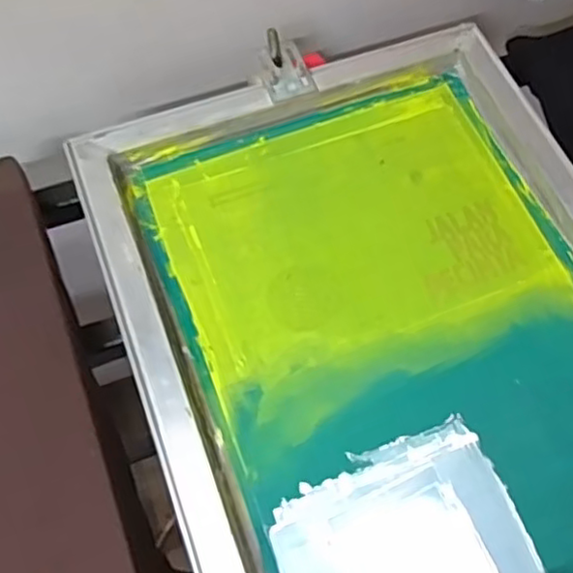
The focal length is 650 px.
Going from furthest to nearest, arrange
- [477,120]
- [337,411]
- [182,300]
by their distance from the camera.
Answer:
[477,120] > [182,300] > [337,411]

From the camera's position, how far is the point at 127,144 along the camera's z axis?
28.92 inches

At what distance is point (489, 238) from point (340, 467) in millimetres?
274

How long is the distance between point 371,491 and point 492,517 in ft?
0.339

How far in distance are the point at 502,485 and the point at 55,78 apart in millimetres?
670

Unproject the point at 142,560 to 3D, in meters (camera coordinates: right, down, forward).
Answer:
(-0.112, 0.225, 0.555)

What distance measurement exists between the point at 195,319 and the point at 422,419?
23.2 cm

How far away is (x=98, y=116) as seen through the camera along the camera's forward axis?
858 mm

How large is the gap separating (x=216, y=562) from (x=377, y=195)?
382mm

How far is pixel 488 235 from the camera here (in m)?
0.645

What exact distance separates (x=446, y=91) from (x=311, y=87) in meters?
0.154

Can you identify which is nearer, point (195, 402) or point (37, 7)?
point (195, 402)

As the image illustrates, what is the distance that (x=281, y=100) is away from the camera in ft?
2.412

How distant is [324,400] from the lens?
1.913 ft

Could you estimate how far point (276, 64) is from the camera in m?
0.758

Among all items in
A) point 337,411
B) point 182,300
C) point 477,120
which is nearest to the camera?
point 337,411

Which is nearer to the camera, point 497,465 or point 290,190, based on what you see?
point 497,465

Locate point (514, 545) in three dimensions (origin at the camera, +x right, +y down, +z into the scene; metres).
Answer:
(0.186, 0.212, 0.500)

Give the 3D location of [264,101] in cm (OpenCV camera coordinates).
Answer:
(-1.7, -19.7, 73.2)

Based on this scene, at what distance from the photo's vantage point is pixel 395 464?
0.547 meters

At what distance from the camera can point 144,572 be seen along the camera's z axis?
54.5 centimetres

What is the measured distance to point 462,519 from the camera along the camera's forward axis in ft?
1.692

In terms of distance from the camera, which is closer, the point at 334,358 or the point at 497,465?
the point at 497,465
